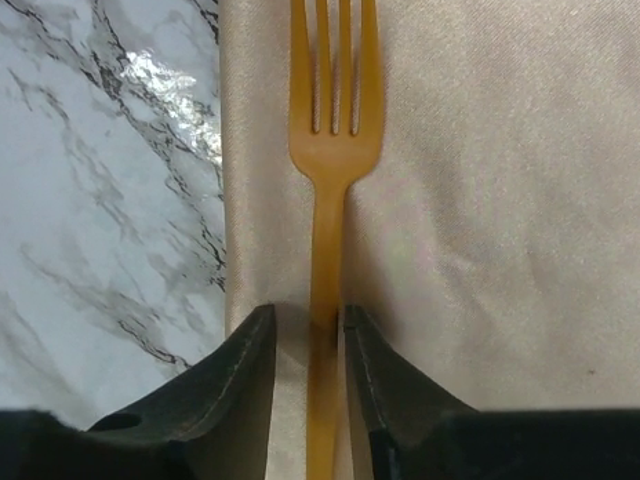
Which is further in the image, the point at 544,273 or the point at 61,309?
the point at 61,309

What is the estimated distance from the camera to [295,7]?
0.124 metres

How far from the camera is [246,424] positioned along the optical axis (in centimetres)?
10.0

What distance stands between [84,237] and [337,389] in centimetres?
8.6

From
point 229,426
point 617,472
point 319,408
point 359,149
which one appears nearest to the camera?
point 617,472

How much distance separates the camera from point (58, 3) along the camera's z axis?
0.454ft

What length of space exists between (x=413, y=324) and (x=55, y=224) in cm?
10.7

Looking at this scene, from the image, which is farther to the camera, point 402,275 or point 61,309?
point 61,309

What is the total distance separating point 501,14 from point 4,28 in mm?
126

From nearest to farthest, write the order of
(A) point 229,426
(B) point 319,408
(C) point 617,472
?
(C) point 617,472
(A) point 229,426
(B) point 319,408

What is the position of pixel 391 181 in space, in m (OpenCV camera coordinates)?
(0.018, -0.015, 0.137)

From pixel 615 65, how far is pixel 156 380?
0.154 meters

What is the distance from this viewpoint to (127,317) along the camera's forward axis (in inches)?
6.54

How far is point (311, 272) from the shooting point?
147 millimetres

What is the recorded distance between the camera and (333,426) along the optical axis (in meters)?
0.160

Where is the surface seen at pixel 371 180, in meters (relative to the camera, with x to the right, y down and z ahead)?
(0.013, -0.015, 0.137)

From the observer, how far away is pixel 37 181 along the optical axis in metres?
0.156

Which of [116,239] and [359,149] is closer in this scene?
[359,149]

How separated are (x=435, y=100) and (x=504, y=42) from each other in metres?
0.020

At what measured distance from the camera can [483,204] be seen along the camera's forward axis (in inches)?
5.30

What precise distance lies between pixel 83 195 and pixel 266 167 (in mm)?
56

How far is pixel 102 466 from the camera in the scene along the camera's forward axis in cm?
4.4

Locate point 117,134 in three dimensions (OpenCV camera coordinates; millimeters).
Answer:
(-54, -28, 147)
